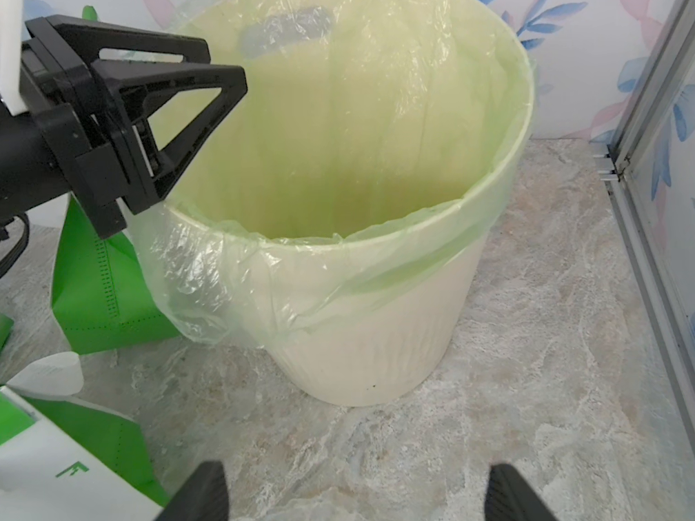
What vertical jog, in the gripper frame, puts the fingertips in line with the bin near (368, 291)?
down: 5 cm
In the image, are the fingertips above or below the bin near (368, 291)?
below
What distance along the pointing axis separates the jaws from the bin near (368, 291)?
13 cm
